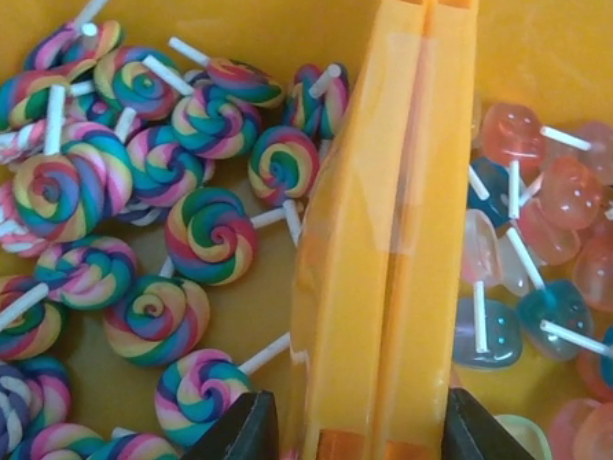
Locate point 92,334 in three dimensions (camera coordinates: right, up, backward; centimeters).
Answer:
(-6.2, -3.0, -16.2)

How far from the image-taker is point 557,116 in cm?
17.0

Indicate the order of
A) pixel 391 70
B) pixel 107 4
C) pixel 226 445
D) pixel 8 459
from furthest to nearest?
1. pixel 107 4
2. pixel 8 459
3. pixel 391 70
4. pixel 226 445

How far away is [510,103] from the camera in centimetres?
16.7

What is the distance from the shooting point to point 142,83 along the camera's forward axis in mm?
163

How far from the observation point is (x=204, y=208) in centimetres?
16.0

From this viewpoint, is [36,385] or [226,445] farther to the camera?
[36,385]

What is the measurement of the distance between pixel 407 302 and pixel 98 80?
0.122 metres

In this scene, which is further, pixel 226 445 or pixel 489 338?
pixel 489 338

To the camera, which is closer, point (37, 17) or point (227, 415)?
point (227, 415)

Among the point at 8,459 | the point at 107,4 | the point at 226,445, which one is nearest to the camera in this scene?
the point at 226,445

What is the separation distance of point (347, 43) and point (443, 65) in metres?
0.062

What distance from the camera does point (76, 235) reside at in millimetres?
154

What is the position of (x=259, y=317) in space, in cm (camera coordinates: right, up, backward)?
(-1.4, -2.6, -16.3)

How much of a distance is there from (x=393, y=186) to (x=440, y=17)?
0.039 m

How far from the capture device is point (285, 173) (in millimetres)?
161

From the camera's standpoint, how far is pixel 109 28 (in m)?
0.166

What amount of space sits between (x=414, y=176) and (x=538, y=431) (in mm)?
100

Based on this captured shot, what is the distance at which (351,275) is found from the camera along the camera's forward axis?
89mm

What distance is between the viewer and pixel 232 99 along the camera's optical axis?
0.540 feet

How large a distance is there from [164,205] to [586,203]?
128mm

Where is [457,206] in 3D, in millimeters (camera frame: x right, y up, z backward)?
(27, 4, -94)

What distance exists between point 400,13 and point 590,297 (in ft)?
0.349
